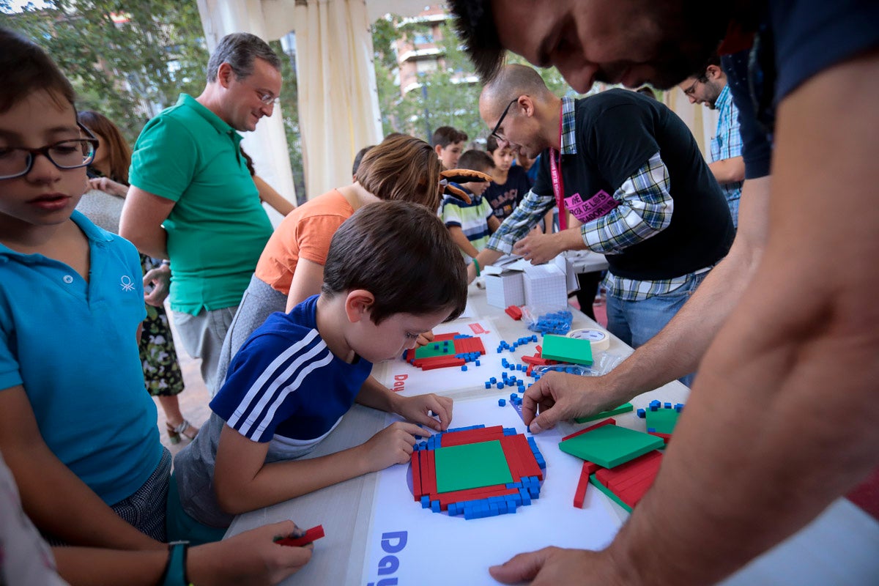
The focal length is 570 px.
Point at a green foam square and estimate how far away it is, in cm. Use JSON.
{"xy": [611, 445], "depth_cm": 73.5}
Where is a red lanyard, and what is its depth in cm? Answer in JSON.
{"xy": [558, 176], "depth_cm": 144.3}
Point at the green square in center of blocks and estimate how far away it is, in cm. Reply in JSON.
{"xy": [471, 466], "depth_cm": 74.2}
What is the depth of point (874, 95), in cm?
36.1
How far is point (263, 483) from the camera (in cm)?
73.9
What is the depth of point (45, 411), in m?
0.720
